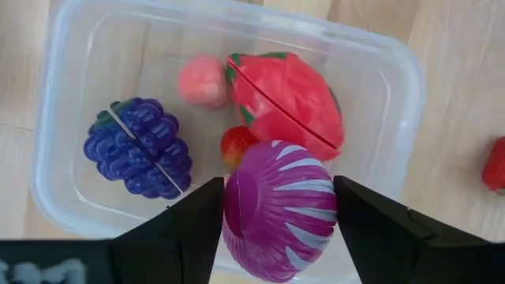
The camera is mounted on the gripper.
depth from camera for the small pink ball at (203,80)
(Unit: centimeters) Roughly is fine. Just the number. 14
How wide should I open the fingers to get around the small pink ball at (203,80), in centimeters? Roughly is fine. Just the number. 3
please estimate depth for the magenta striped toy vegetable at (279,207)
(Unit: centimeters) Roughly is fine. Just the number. 9
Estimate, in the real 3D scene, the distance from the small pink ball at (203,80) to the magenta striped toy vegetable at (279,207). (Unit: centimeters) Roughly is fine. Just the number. 8
